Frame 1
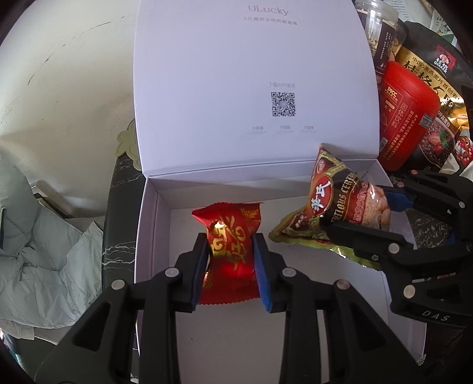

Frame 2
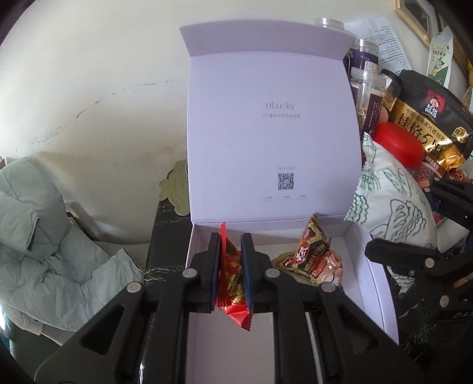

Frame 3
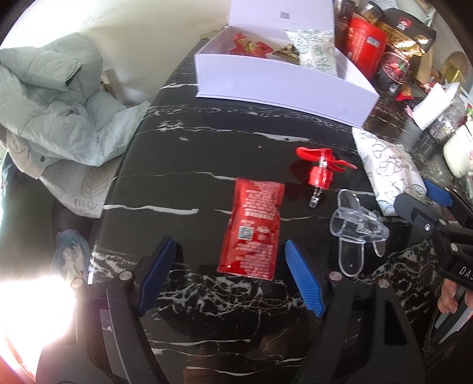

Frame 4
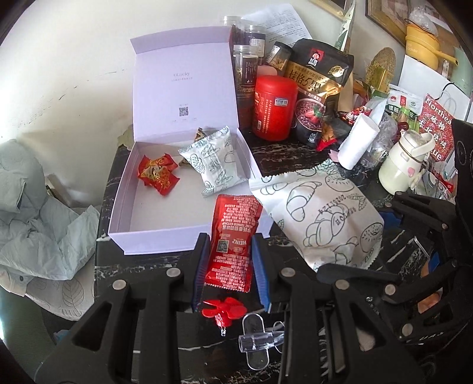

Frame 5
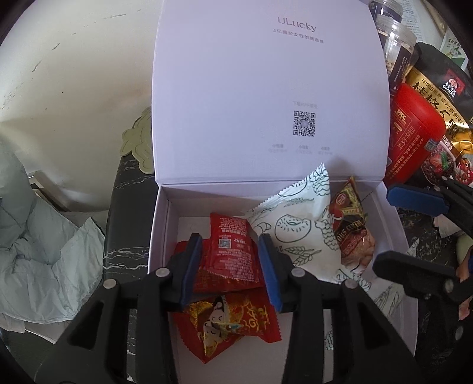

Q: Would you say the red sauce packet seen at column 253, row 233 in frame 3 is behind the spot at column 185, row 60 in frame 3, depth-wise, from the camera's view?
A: No.
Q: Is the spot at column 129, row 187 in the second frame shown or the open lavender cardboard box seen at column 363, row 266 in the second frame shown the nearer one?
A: The open lavender cardboard box seen at column 363, row 266 in the second frame shown is closest.
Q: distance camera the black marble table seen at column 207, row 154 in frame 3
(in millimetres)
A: It's 162 millimetres away.
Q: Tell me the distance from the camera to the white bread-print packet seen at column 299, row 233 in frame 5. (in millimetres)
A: Roughly 110 millimetres from the viewpoint.
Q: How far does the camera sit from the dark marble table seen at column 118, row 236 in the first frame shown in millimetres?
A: Close to 166 millimetres.
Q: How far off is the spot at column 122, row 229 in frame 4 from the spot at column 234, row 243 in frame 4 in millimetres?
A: Roughly 198 millimetres in a straight line.
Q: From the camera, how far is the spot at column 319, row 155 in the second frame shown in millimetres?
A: The camera is 197 millimetres from the spot at column 319, row 155 in the second frame shown.
